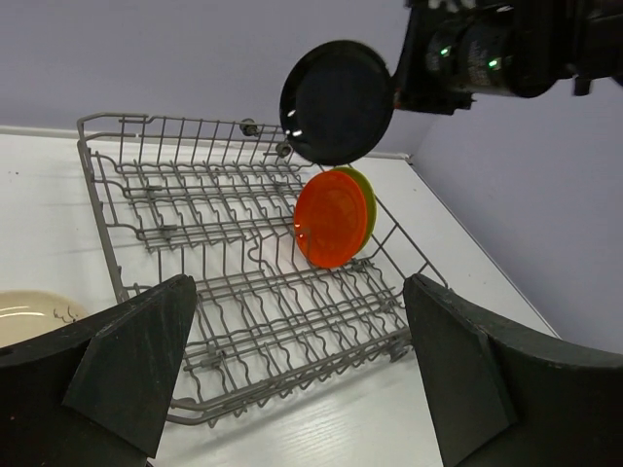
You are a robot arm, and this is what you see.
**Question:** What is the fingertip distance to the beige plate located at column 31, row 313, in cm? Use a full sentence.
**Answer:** The distance separating the beige plate located at column 31, row 313 from the fingertips is 38.6 centimetres.

